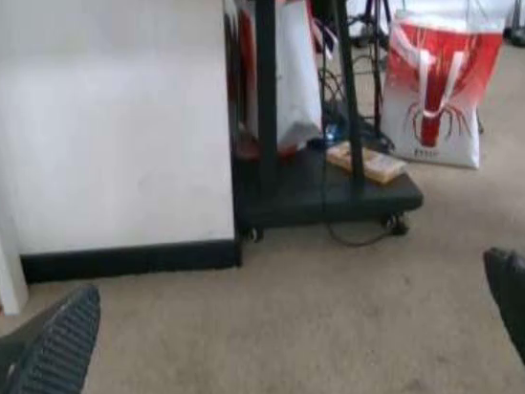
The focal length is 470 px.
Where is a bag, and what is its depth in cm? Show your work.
Position in the image: (442, 56)
Endpoints: (386, 82), (482, 95)
Size in pixels = √((482 − 386)² + (95 − 82)²) = 97 px
Actual size ≈ 25.5 cm
Depth = focal length × actual size / size in pixels = 470 × 25.5 / 97 = 123.6 cm
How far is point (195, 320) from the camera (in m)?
0.843
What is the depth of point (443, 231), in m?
1.068
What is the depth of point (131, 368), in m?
0.757
